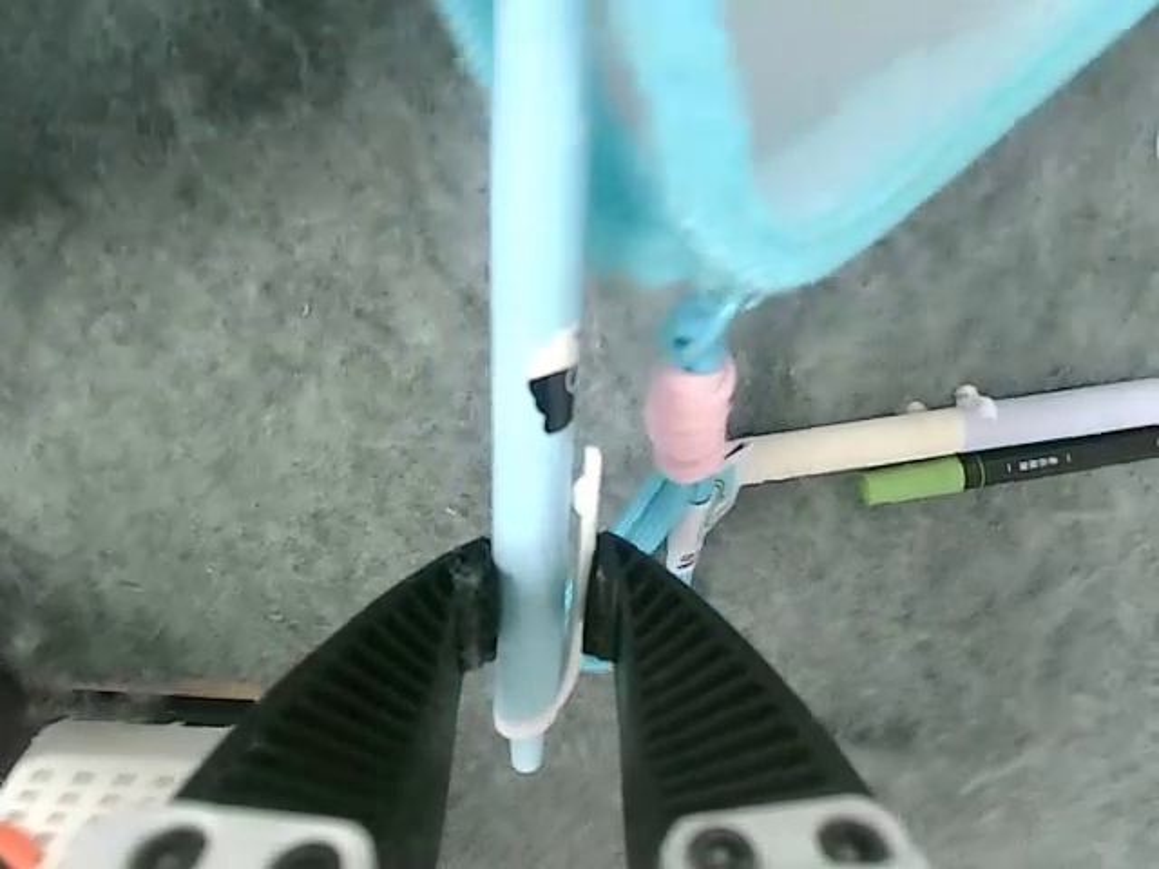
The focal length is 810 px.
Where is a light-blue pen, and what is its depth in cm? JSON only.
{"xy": [538, 272], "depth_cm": 10.0}
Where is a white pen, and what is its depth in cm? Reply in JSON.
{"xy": [868, 440], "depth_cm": 21.2}
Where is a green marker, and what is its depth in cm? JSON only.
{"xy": [1015, 466], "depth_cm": 21.4}
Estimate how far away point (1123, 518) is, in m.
0.232
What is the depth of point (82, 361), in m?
0.197
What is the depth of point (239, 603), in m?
0.223
